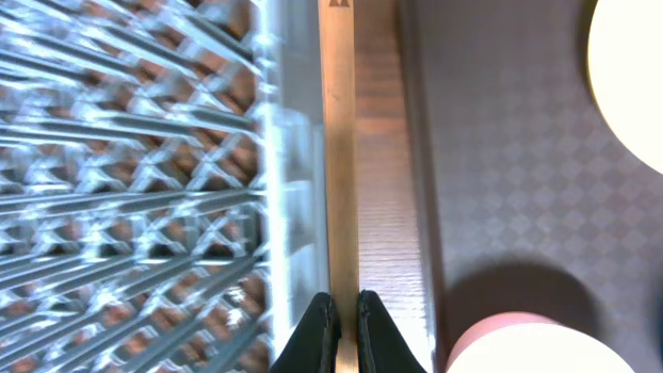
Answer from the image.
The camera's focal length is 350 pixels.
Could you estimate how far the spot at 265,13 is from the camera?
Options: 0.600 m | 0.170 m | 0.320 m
0.170 m
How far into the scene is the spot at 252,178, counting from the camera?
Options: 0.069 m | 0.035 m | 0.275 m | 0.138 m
0.275 m
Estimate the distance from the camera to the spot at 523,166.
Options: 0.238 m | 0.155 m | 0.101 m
0.238 m
